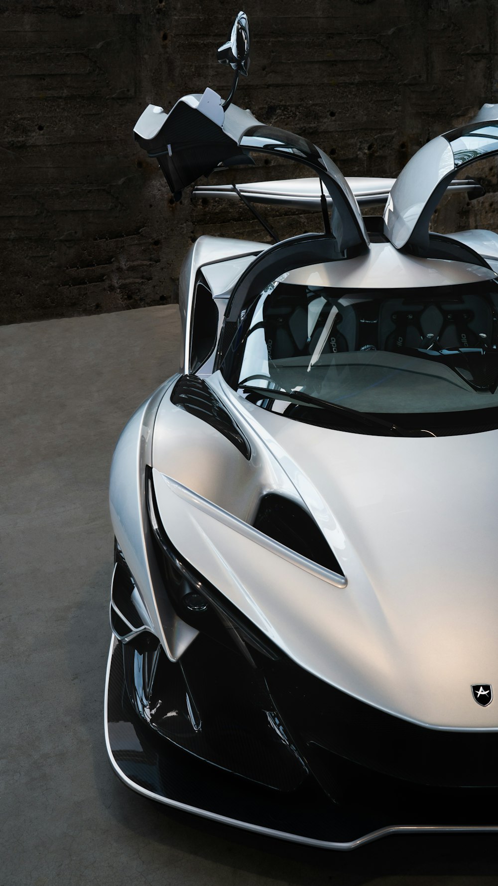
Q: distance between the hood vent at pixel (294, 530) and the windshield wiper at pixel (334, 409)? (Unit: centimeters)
60.0 centimeters

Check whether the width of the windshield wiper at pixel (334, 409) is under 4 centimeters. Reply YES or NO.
YES

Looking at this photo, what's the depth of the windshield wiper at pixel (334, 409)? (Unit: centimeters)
355.6 centimeters

